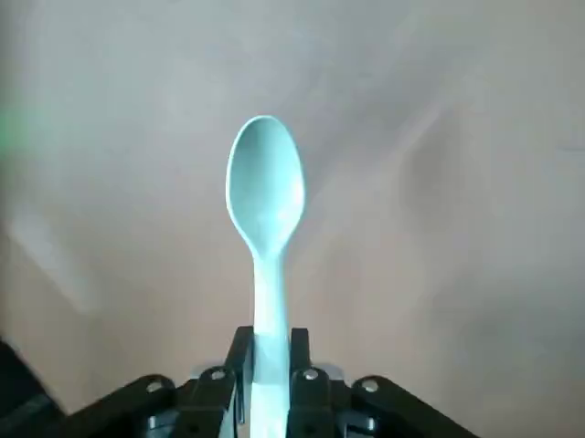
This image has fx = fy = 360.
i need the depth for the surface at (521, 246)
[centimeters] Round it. Approximately 17 centimeters
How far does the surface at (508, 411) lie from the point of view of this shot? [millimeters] Approximately 199 millimeters
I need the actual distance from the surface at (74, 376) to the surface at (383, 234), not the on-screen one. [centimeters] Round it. Approximately 53 centimeters
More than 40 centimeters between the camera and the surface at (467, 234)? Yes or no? No
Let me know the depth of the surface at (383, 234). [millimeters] Approximately 204 millimeters
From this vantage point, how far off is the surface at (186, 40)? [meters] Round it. Approximately 0.23 meters
